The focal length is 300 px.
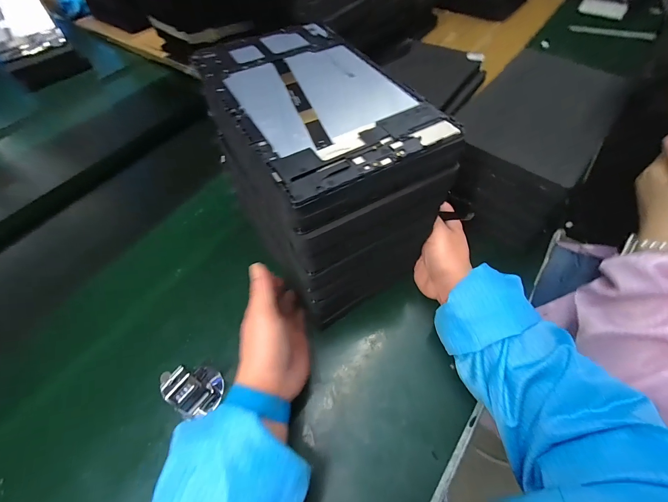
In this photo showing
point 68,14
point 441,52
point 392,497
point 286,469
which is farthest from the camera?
point 68,14

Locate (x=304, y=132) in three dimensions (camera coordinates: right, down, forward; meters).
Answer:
(-0.023, -0.091, 0.235)

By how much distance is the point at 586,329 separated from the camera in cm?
37.1

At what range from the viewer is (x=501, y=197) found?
358 millimetres

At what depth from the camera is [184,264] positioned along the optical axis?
43.2 centimetres

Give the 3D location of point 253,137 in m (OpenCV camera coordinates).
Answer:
(-0.061, -0.086, 0.229)

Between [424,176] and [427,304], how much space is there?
17.8cm

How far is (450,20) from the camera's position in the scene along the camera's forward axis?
0.768 m

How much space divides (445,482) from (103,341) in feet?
1.655

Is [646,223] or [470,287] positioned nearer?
[470,287]

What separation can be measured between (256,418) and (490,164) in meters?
0.346

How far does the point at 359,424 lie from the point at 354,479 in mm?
47

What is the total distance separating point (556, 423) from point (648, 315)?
198 millimetres

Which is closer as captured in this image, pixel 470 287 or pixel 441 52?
pixel 470 287

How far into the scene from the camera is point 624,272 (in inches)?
13.18

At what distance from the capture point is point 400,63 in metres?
0.572

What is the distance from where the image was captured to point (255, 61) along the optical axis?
0.977 feet

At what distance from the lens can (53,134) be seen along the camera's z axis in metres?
0.746

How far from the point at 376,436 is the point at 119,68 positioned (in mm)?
1072

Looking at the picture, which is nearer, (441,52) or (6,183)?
(441,52)

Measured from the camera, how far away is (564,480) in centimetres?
21.8

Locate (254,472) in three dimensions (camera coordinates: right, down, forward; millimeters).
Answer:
(-58, 161, 220)

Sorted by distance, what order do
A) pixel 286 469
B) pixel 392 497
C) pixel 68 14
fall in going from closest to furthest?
pixel 286 469, pixel 392 497, pixel 68 14
